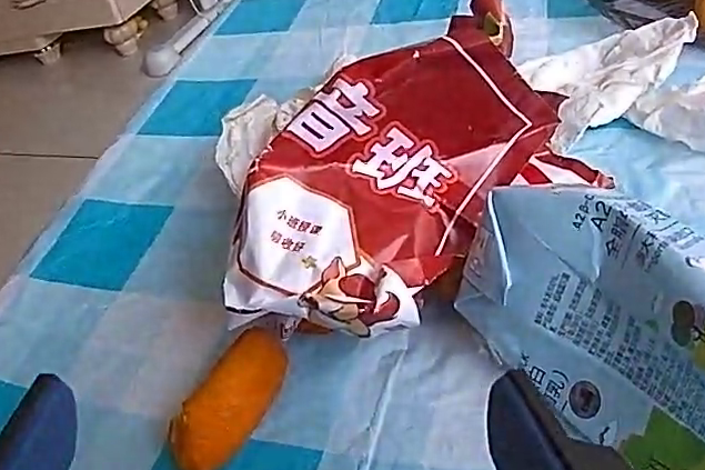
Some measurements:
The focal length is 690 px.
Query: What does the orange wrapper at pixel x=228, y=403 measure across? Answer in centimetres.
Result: 2.2 cm or so.
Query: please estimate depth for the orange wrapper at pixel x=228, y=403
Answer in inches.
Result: The orange wrapper at pixel x=228, y=403 sits about 8.0 in away.
